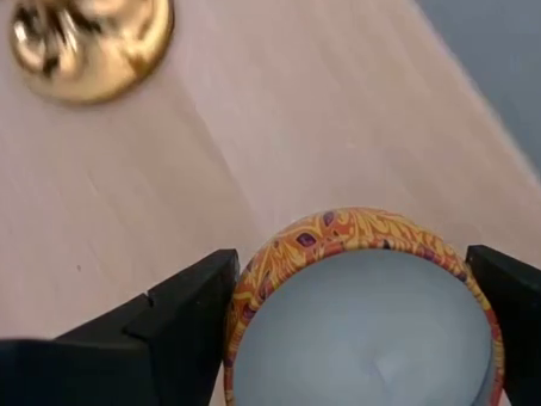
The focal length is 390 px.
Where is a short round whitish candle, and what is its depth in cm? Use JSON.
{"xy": [364, 326], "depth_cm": 7.7}
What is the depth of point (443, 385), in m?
0.077
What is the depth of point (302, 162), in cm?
13.8
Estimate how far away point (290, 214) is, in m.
0.135
